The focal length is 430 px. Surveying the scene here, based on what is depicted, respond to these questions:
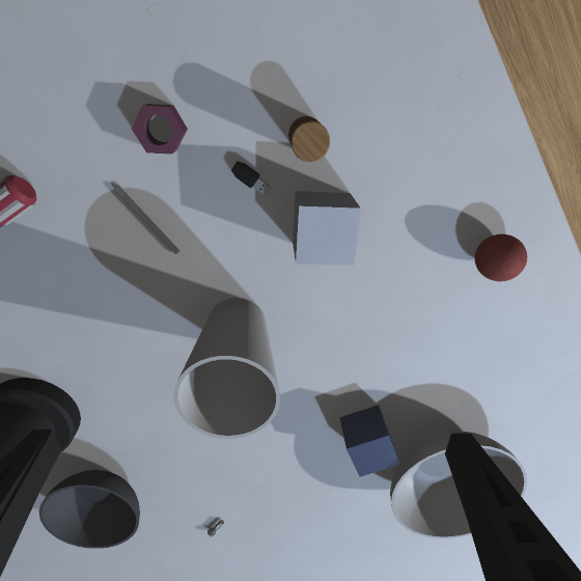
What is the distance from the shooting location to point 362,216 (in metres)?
0.360

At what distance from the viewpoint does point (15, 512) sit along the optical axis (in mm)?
99

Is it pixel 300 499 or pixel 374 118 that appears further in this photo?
pixel 300 499

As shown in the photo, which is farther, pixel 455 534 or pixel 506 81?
pixel 455 534

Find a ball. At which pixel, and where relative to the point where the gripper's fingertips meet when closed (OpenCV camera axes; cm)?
[500,257], offset (17.8, -6.7, 22.6)

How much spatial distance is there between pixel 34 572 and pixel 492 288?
650 mm

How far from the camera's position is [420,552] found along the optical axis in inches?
22.50

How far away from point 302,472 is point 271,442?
0.060m

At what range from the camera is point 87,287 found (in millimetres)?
377

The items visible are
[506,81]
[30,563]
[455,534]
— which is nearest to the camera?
[506,81]

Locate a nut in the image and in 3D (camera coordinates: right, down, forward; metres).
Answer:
(146,135), at (-0.105, -0.113, 0.312)

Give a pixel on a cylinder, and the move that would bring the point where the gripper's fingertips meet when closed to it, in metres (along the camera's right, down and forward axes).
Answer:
(308, 139), offset (0.023, -0.144, 0.174)

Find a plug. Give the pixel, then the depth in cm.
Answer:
(249, 177), 33.0 cm

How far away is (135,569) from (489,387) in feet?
1.635

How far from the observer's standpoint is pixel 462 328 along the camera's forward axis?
1.361 feet

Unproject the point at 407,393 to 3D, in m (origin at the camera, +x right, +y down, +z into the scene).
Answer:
(0.122, 0.108, 0.448)

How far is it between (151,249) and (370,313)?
0.205 m

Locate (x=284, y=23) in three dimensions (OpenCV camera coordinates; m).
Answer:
(-0.004, -0.184, 0.296)

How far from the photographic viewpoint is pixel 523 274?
0.392m

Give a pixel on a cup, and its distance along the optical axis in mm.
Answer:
[227,383], 365 mm

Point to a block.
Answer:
(325, 228)

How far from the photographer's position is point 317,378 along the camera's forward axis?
434 millimetres

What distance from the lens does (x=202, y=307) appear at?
1.285ft
